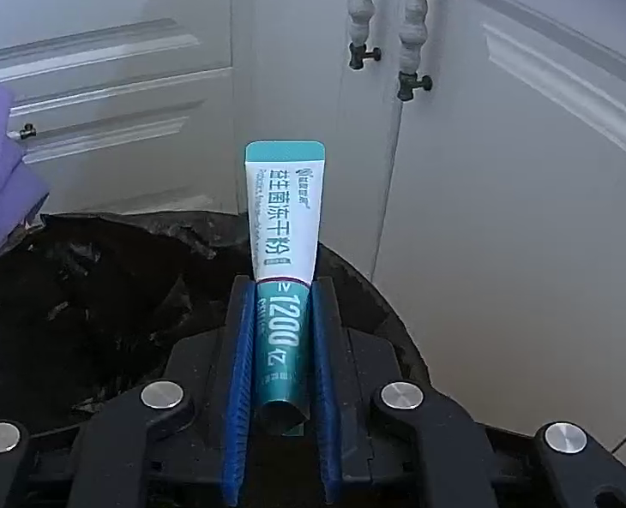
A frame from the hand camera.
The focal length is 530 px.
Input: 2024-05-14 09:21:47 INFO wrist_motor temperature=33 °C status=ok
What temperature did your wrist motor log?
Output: 33 °C
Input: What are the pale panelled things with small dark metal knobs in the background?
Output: Cabinet doors
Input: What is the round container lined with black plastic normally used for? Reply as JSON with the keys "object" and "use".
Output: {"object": "bin", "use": "holding rubbish"}
Input: In this picture, how far from the camera is the bin at [78, 297] (inches)? Answer in a sentence.
Output: It's 13 inches away.
Input: Distance, point [392, 114] to point [28, 62] (inches)? Answer in a sentence.
Output: It comes to 21 inches.
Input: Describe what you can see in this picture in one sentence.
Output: My gripper is holding a slim teal and white packet over a bin with a black liner, in front of white panelled cabinet doors.
